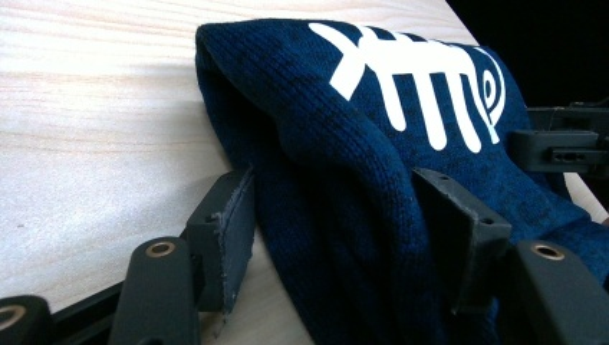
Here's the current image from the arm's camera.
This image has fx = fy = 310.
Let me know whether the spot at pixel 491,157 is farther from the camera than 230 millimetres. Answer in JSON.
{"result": false}

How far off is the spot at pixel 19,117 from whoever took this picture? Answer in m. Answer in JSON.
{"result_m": 0.091}

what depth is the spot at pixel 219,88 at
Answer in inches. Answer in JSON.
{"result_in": 3.8}

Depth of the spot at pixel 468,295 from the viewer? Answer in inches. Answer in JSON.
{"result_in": 2.7}

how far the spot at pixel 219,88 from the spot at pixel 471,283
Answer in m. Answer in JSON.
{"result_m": 0.085}

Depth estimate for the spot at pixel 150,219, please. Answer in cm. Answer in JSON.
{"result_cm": 9.5}

